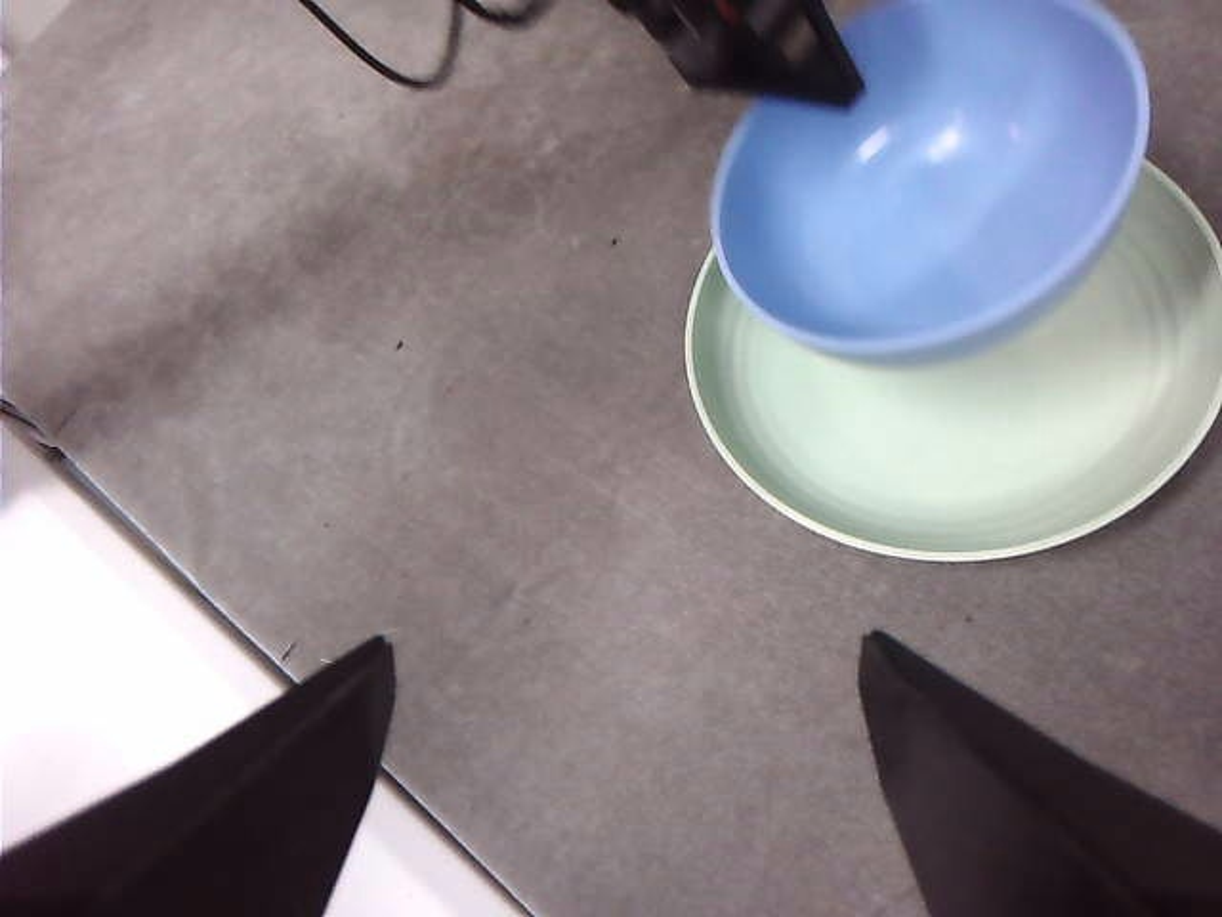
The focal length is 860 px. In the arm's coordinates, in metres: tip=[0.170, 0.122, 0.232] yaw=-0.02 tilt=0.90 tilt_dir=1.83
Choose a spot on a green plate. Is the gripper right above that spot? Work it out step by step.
Green plate: at (1003, 449)
Spot straight below the gripper: (821, 811)
Gap right in the image ≈ 0.082 m
Gap up in the image ≈ 0.126 m
Image right, in the arm's axes = (cos(yaw), sin(yaw)) = (cos(-0.02), sin(-0.02)) = (1.000, -0.020)
Image up, in the arm's axes = (-sin(yaw), cos(yaw)) = (0.020, 1.000)
Move = gap right × image right + gap up × image up = 0.082 × (1.000, -0.020) + 0.126 × (0.020, 1.000) = (0.085, 0.124) m
New position = tip + move = (0.170, 0.122) + (0.085, 0.124) = (0.255, 0.246) m
Distance to move = √(0.085² + 0.124²) = 0.150 m
Lined up (within 0.02 m)? 0.150 ≥ 0.02, so no
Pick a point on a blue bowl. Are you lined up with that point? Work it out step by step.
Blue bowl: at (905, 224)
Spot straight below the gripper: (821, 811)
Gap right in the image ≈ 0.058 m
Gap up in the image ≈ 0.198 m
Image right, in the arm's axes = (cos(yaw), sin(yaw)) = (cos(-0.02), sin(-0.02)) = (1.000, -0.020)
Image up, in the arm's axes = (-sin(yaw), cos(yaw)) = (0.020, 1.000)
Move = gap right × image right + gap up × image up = 0.058 × (1.000, -0.020) + 0.198 × (0.020, 1.000) = (0.062, 0.197) m
New position = tip + move = (0.170, 0.122) + (0.062, 0.197) = (0.232, 0.319) m
Distance to move = √(0.062² + 0.197²) = 0.207 m
Lined up (within 0.02 m)? 0.207 ≥ 0.02, so no
